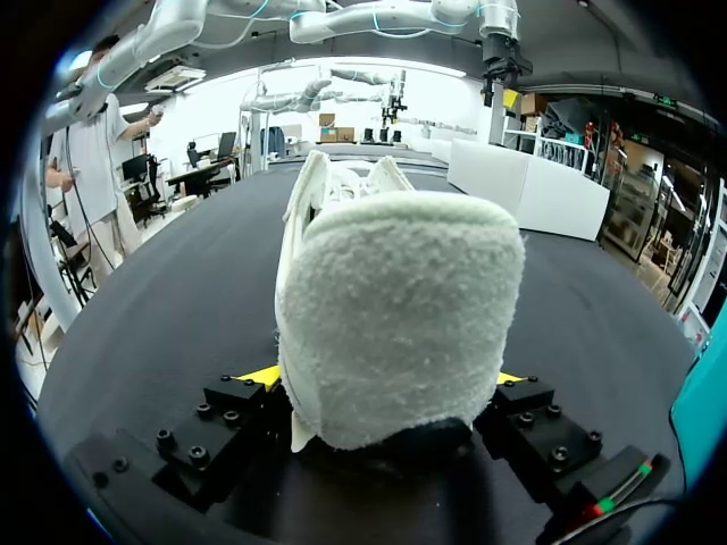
Identify whichever of the point at (230, 148) and the point at (298, 474) lies farther from the camera.
Answer:
the point at (230, 148)
Camera distance of the point at (481, 462)?
Answer:
8.7 cm
From where this photo was taken, how far away is the point at (432, 353)?
Answer:
5.2 cm
Please determine whether the point at (244, 100) is closer to the camera than the point at (247, 208). Return a boolean.
Answer:
false
Report the depth value at the point at (289, 89).
Answer:
125.6 cm
Estimate the true distance between the point at (432, 353) and the point at (298, 474).
Answer:
9.4 cm
